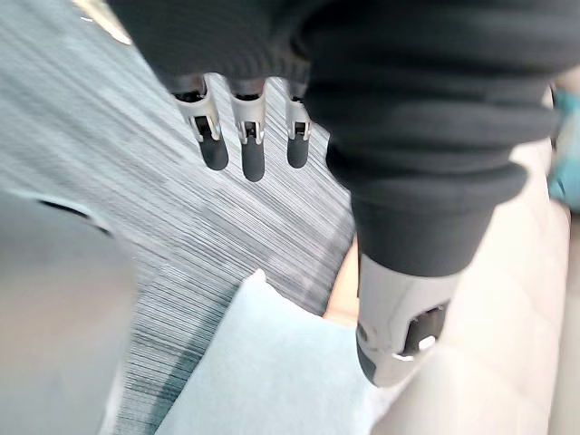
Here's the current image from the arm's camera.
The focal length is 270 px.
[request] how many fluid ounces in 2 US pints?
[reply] 2 US pints is 32 US fluid ounces.
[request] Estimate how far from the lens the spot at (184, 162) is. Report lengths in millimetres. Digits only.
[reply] 567
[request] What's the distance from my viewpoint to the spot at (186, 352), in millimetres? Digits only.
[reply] 538
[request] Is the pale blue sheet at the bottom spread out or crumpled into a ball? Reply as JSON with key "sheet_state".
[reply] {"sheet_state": "spread out"}
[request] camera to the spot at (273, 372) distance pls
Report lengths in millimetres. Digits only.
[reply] 416
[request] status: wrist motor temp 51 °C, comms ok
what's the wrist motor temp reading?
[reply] 51 °C
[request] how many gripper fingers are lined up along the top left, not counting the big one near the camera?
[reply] There are three fingers in that row.
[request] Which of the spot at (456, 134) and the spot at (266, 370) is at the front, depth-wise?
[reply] spot at (456, 134)
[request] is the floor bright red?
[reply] No, the floor is grey with a streaky line pattern.
